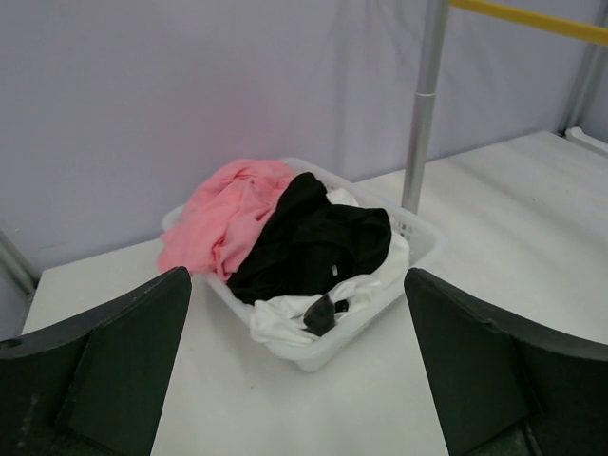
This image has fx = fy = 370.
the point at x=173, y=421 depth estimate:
16.6 in.
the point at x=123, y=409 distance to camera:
3.7 in.
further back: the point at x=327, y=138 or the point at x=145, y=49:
The point at x=327, y=138.
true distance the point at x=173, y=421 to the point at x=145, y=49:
19.4 in.
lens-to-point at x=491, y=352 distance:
3.3 in.
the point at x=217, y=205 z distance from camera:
18.3 in.
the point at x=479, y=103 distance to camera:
30.0 in.
